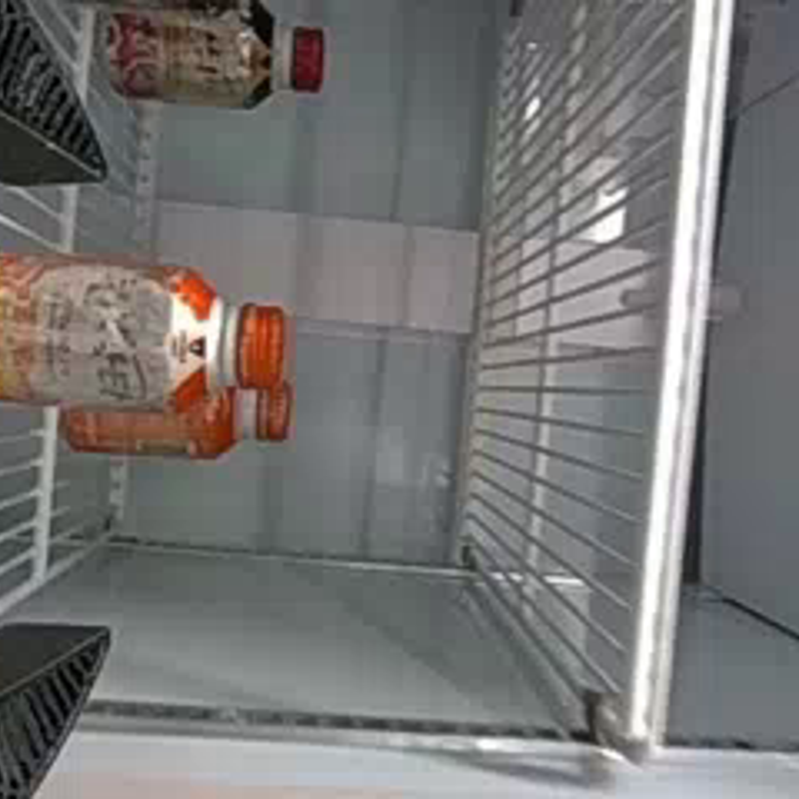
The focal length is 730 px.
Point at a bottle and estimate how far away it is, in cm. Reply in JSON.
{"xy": [91, 331], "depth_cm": 28.8}
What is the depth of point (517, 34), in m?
0.56
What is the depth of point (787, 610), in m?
0.49
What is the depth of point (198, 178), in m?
0.58
